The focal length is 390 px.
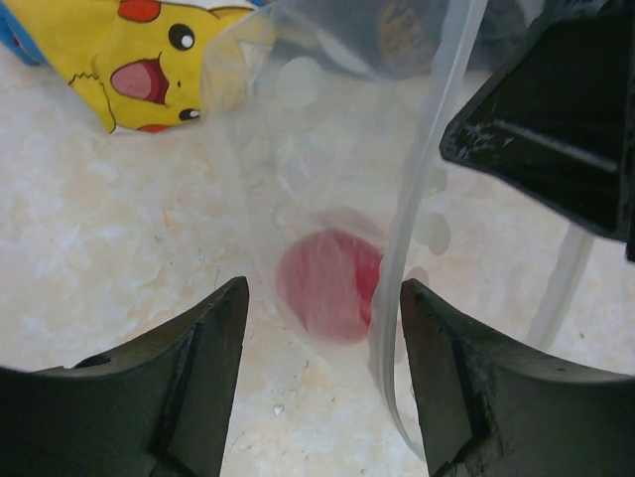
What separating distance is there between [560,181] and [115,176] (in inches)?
13.05

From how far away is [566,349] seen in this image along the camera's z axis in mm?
388

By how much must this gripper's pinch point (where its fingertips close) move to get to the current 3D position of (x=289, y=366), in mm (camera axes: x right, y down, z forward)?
(-29, 89, 181)

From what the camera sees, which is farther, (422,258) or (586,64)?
(422,258)

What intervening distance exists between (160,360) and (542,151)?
12.4 cm

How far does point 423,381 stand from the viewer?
116 millimetres

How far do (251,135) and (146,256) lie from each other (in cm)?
14.3

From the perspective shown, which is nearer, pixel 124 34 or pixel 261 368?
pixel 124 34

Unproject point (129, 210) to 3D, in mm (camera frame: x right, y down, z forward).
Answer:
(-165, -25, 329)

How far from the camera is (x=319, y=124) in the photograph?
37.3cm

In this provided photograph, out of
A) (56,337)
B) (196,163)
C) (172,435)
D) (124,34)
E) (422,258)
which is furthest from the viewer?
(422,258)

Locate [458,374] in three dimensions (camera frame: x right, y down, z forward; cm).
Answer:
(3.0, 3.0, 8.5)

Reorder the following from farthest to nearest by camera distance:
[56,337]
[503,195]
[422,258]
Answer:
[503,195] > [422,258] > [56,337]

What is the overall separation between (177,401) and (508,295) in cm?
37.6

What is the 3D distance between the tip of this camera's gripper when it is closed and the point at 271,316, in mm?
197

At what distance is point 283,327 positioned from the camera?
1.102 ft

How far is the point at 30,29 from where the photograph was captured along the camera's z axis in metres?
0.270

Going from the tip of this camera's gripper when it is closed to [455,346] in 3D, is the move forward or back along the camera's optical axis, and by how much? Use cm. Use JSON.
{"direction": "back", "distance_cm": 6.2}

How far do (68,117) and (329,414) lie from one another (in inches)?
13.45

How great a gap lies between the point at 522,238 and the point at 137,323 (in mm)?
377

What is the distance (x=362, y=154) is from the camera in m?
0.383

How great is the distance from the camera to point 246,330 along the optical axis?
0.329 metres

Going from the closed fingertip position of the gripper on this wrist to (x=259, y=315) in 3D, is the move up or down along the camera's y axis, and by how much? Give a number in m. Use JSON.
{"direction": "down", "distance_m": 0.046}

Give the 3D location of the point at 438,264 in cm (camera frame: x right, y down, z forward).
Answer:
(11.3, 2.5, 37.8)

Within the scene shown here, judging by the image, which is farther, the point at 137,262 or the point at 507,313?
the point at 507,313

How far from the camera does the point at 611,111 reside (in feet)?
0.326

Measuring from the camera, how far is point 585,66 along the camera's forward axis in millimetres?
97
